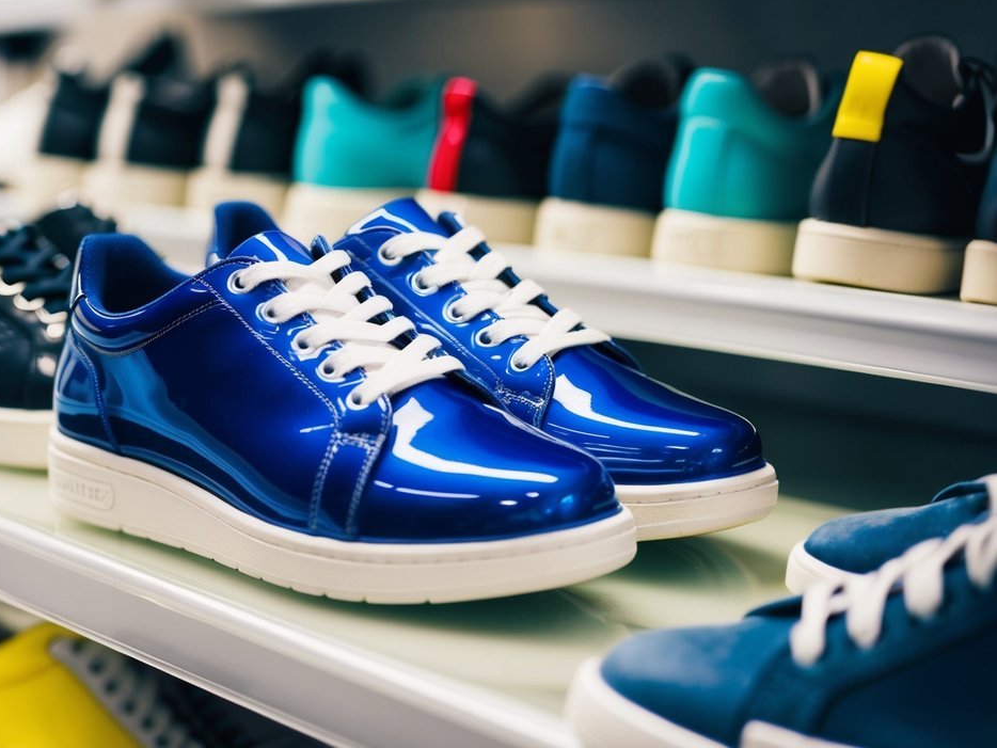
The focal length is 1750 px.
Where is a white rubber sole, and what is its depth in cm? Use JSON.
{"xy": [317, 555], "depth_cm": 65.2}
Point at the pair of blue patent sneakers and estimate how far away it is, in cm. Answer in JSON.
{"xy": [376, 417], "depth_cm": 64.9}
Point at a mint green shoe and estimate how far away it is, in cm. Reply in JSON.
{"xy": [745, 165], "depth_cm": 87.9}
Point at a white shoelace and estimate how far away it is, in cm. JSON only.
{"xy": [493, 293], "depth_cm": 73.4}
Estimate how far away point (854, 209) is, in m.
0.802
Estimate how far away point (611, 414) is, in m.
0.707
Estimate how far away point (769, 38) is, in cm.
102.7
